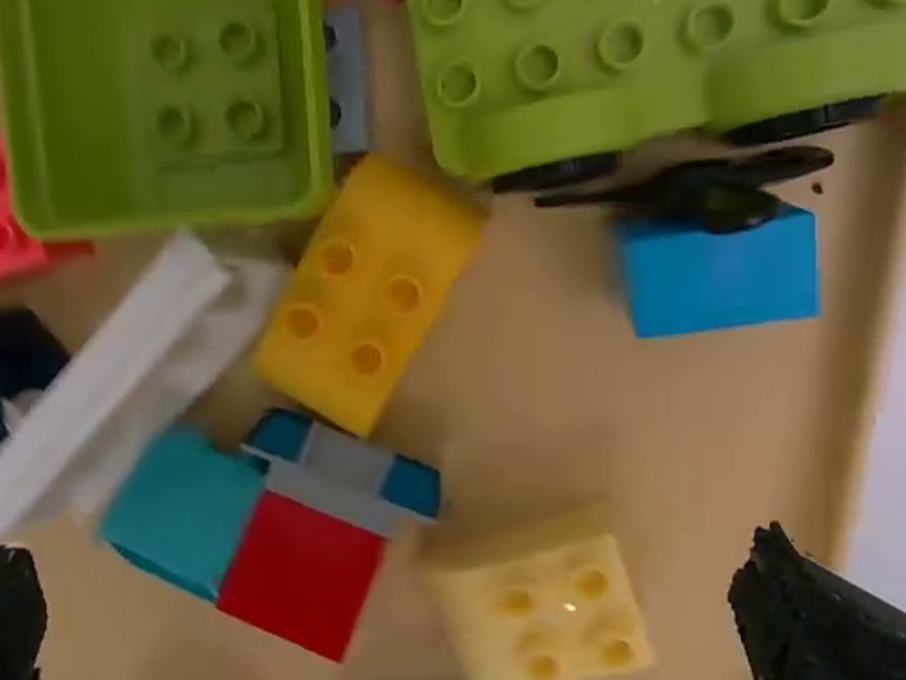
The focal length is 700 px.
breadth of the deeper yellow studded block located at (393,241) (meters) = 0.032
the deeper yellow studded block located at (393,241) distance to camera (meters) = 0.153
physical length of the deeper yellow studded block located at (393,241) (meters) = 0.059
